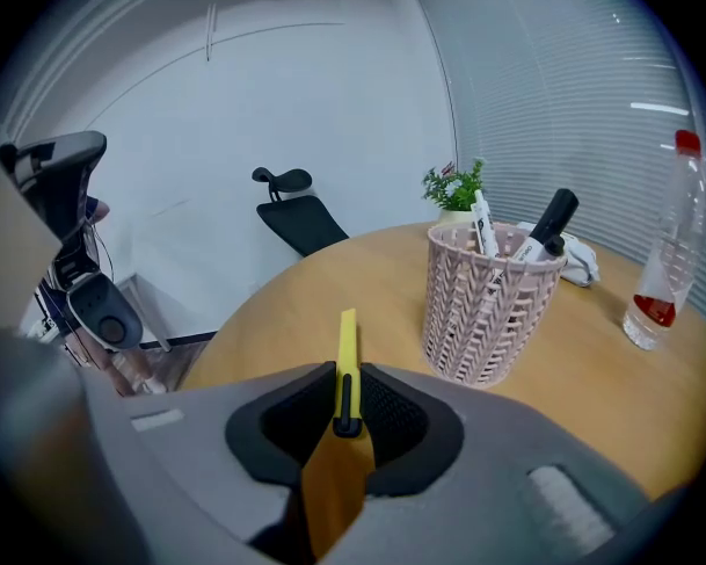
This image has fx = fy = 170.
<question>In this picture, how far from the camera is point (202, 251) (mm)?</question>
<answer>905 mm</answer>
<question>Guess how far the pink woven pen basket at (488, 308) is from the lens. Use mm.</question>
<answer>70 mm</answer>
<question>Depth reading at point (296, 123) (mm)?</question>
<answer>737 mm</answer>
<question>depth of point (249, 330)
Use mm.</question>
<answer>187 mm</answer>
